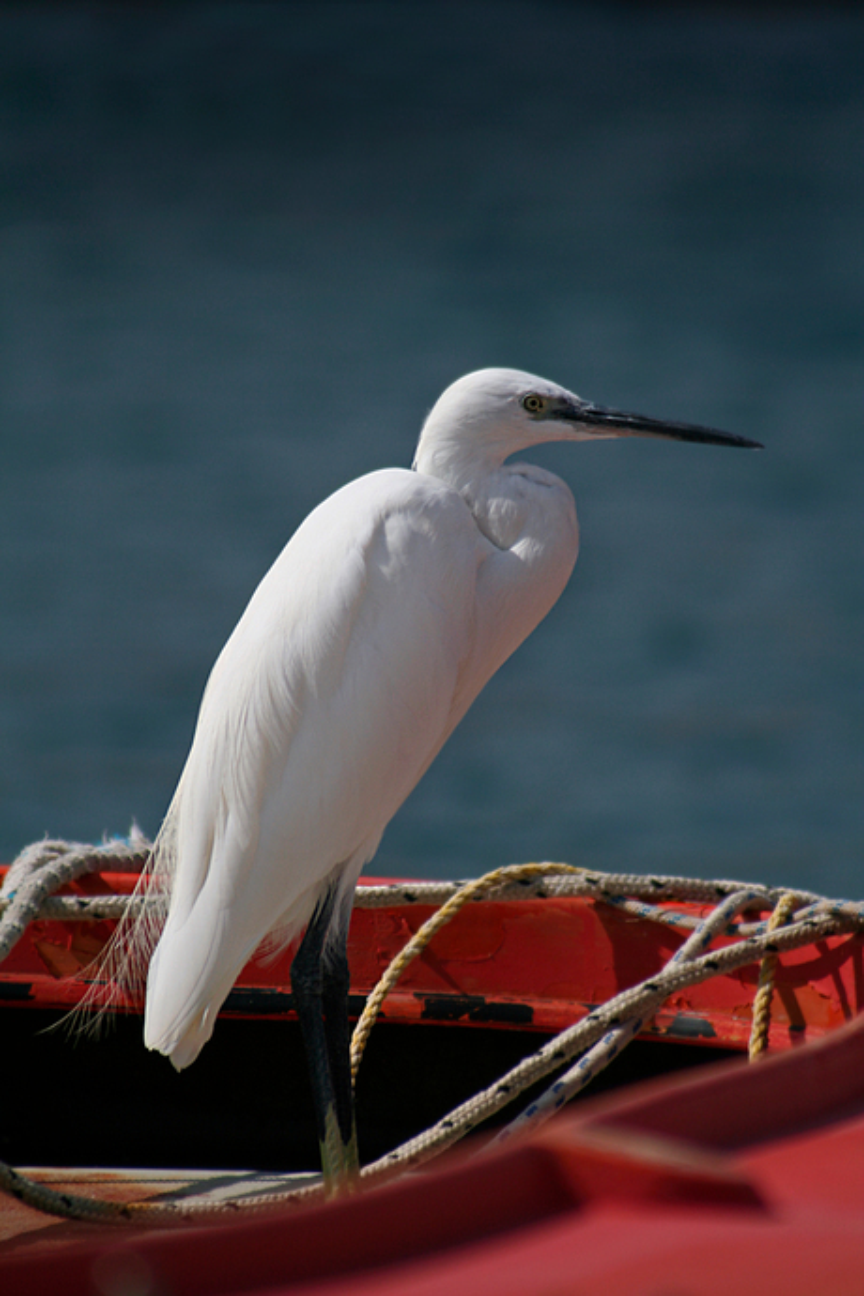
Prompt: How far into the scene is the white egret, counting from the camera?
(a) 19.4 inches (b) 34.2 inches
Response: b

